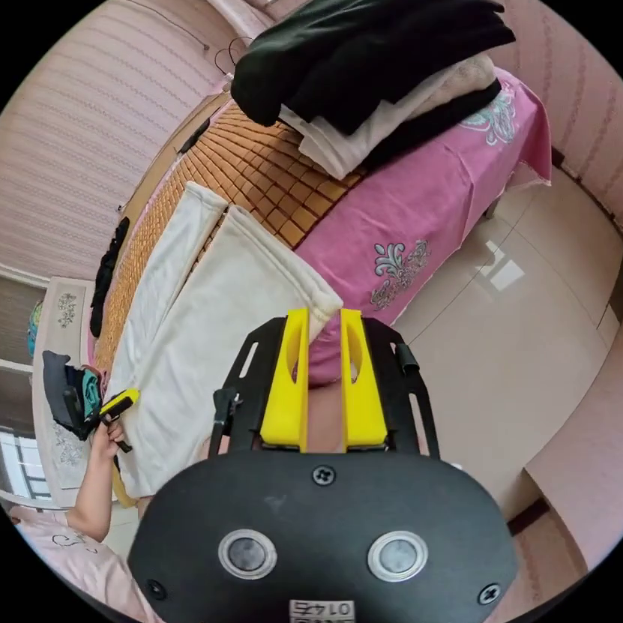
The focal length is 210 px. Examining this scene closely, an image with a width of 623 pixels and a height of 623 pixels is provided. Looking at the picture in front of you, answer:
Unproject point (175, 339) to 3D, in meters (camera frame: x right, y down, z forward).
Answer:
(-0.248, 0.051, 0.336)

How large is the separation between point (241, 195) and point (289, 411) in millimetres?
378

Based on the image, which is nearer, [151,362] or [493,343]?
[151,362]

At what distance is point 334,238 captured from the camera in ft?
0.74

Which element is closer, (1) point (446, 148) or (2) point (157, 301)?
(1) point (446, 148)

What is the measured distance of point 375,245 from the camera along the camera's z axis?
0.22 meters

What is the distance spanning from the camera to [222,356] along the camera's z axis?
0.28 m

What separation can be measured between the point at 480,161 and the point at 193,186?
0.57 metres

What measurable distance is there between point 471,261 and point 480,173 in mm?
498

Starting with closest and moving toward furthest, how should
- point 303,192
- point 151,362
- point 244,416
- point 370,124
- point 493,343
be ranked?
point 244,416 → point 370,124 → point 303,192 → point 151,362 → point 493,343

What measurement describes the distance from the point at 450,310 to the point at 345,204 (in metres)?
0.56

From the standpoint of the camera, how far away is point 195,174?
493mm

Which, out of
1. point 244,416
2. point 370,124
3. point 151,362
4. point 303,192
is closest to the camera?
point 244,416

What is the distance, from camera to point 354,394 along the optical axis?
7.0cm

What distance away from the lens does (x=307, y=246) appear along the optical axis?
0.797ft

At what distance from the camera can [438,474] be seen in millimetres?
39

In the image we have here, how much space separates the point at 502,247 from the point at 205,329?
0.87 meters

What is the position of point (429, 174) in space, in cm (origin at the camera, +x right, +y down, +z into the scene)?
(13.4, -15.9, 18.8)

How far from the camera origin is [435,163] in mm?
183

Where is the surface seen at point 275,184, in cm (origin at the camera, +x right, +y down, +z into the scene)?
(-5.8, -19.4, 28.7)

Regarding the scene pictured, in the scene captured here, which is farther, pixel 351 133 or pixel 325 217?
pixel 325 217

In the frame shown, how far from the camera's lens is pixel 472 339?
534 millimetres

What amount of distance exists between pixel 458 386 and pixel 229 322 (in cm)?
66.0
